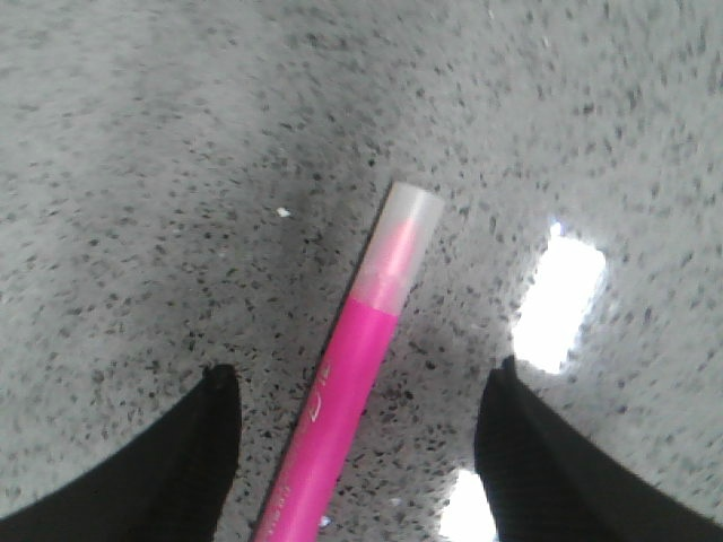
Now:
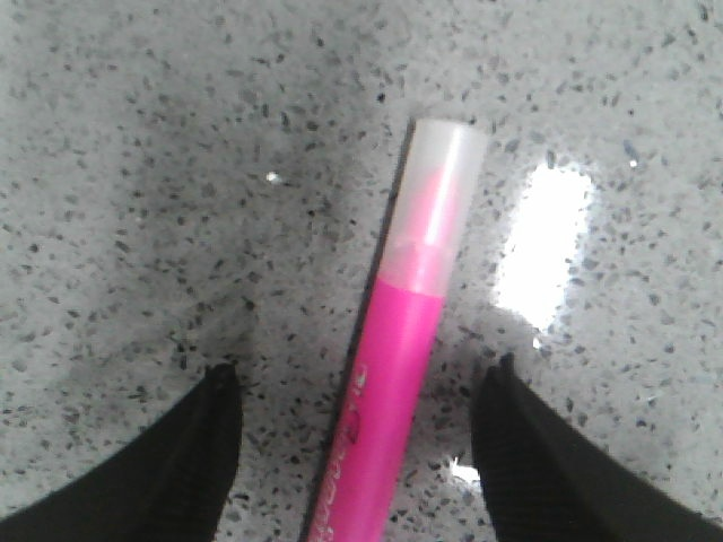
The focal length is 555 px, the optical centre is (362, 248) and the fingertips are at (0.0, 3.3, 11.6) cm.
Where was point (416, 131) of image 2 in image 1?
[391, 191]
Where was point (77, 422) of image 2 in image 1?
[101, 384]
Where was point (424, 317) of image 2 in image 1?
[379, 330]
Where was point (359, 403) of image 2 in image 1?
[322, 393]
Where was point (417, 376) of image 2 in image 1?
[369, 378]
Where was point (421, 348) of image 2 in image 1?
[375, 355]
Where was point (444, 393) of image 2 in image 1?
[392, 394]
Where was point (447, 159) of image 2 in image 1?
[411, 214]
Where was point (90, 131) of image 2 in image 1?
[152, 161]
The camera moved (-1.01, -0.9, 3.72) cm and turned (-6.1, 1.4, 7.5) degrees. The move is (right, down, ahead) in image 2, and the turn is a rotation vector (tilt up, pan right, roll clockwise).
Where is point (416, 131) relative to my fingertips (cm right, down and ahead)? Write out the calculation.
Same point in image 1: (391, 191)
Lens distortion: small
With the camera's turn undone = (391, 191) rotated by (6.1, -1.4, -7.5) degrees = (366, 128)
Shift in x = 366 - 416 = -50 px
Pixels from centre = 366 - 362 = 4 px
Depth = (focal length · move right - pixels from centre · move ahead) / shift = (555 · (-1.01) - 4 · 3.72) / (-50) = (-560.55 - 14.88) / (-50) = -575.43 / (-50) = 11.5 cm
Right of the camera = (x - centre x) · depth / focal length = (416 - 362) · 11.5 / 555 = 1.1 cm
Down from the camera = (y - centre y) · depth / focal length = (131 - 248) · 11.5 / 555 = -2.4 cm
From the fingertips = (right, down, depth) - fingertips = (1.1, -2.4, 11.5) - (0.0, 3.3, 11.6) = (1.1, -5.7, -0.1) cm
Between the fingers? no
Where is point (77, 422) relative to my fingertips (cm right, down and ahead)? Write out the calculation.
Same point in image 1: (101, 384)
Lens distortion: small
With the camera's turn undone = (101, 384) rotated by (6.1, -1.4, -7.5) degrees = (107, 357)
Shift in y = 357 - 422 = -65 px
Pixels from centre = 357 - 248 = 109 px
Depth = (focal length · move down - pixels from centre · move ahead) / shift = (555 · (-0.9) - 109 · 3.72) / (-65) = (-499.5 - 405.48) / (-65) = -904.98 / (-65) = 13.9 cm
Right of the camera = (x - centre x) · depth / focal length = (77 - 362) · 13.9 / 555 = -7.1 cm
Down from the camera = (y - centre y) · depth / focal length = (422 - 248) · 13.9 / 555 = 4.4 cm
From the fingertips = (right, down, depth) - fingertips = (-7.1, 4.4, 13.9) - (0.0, 3.3, 11.6) = (-7.1, 1.1, 2.3) cm
Between the fingers? no
